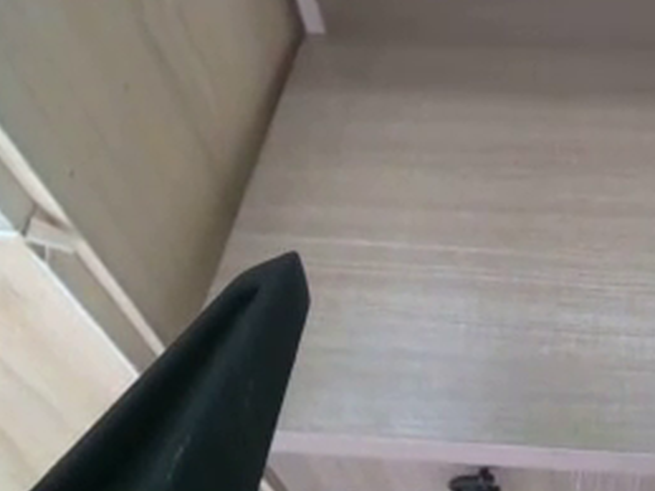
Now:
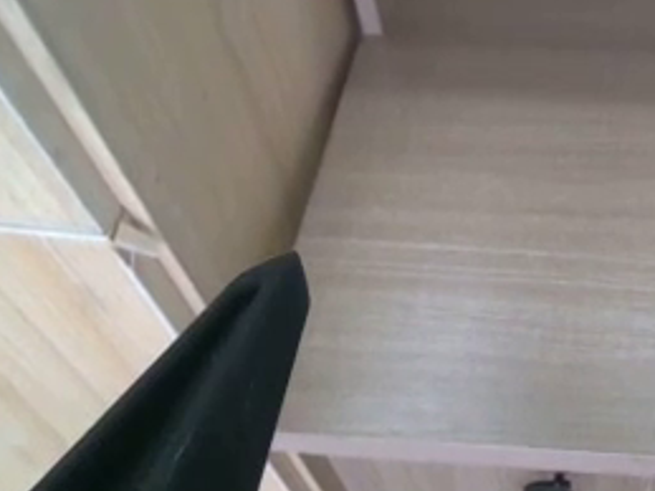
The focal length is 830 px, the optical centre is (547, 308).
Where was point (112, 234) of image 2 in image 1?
[24, 229]
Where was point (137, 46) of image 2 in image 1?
[45, 44]
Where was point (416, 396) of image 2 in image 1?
[338, 390]
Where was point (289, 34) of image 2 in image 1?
[223, 32]
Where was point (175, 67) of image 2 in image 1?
[91, 64]
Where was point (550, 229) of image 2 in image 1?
[481, 225]
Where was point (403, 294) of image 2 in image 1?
[332, 290]
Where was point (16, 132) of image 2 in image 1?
out of view
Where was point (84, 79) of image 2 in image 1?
out of view
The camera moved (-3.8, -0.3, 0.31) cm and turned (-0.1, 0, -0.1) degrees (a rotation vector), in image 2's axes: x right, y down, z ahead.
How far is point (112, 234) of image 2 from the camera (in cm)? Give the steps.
Match in image 1: (24, 229)
Lens distortion: small
With the camera's turn undone = (24, 229) rotated by (0.1, 0, 0.1) degrees = (24, 227)
Parallax in x = 24 - 112 = -88 px
Pixels from centre = 24 - 547 = -523 px
Depth = (focal length × move right - pixels from centre × move ahead) / parallax = (830 × (-3.8) - (-523) × 0.31) / (-88) = (-3154 - (-162.13)) / (-88) = -2991.87 / (-88) = 34.0 cm
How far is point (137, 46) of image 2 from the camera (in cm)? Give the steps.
Match in image 1: (45, 44)
Lens distortion: small
With the camera's turn undone = (45, 44) rotated by (0.1, 0, 0.1) degrees = (45, 42)
Parallax in x = 45 - 137 = -92 px
Pixels from centre = 45 - 547 = -502 px
Depth = (focal length × move right - pixels from centre × move ahead) / parallax = (830 × (-3.8) - (-502) × 0.31) / (-92) = (-3154 - (-155.62)) / (-92) = -2998.38 / (-92) = 32.6 cm
